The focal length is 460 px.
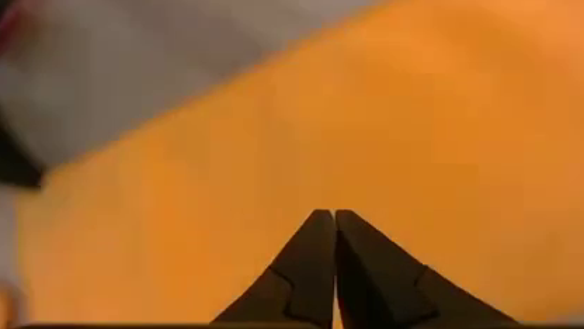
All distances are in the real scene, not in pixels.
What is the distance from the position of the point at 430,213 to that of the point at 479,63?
0.070 metres

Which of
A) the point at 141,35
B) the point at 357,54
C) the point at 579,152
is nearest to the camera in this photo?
the point at 579,152

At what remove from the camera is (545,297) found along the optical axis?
18.2cm

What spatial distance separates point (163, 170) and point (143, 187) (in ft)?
0.051

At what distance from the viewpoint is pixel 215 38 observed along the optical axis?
252 millimetres

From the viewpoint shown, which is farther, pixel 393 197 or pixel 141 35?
pixel 141 35

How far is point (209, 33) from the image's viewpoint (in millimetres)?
254

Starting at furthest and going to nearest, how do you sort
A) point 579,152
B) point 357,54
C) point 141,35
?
point 141,35 > point 357,54 > point 579,152

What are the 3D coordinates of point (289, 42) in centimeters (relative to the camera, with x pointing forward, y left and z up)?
(23.5, 0.1, 6.3)

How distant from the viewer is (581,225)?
0.592 feet

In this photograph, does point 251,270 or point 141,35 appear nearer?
point 251,270

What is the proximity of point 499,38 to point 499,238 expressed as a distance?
0.087 metres

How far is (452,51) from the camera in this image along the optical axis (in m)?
0.205

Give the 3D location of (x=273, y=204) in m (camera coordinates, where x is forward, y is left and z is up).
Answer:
(0.226, 0.009, -0.020)

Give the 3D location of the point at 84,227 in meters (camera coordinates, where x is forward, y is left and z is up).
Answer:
(0.267, 0.121, -0.036)

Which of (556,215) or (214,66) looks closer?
(556,215)

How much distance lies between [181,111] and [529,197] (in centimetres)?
17.8

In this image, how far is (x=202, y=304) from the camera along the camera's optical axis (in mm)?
232

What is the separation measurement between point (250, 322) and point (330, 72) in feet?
0.591

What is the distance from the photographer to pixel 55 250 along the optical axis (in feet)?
0.897

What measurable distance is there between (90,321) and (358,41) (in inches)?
8.29

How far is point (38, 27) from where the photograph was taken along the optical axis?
11.85 inches

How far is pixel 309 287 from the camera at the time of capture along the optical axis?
0.226 feet
